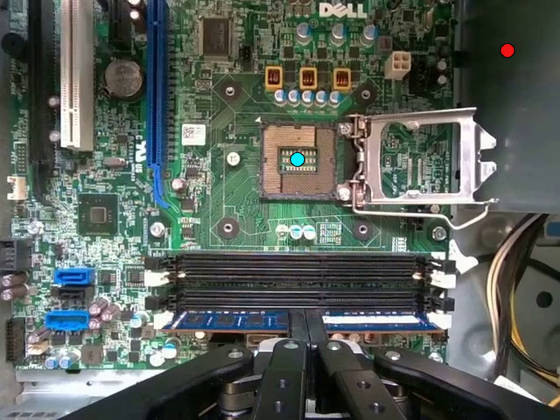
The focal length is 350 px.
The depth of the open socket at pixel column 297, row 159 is 191 mm.
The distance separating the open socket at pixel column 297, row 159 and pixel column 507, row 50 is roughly 113 mm.
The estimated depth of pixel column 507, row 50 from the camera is 161 mm.
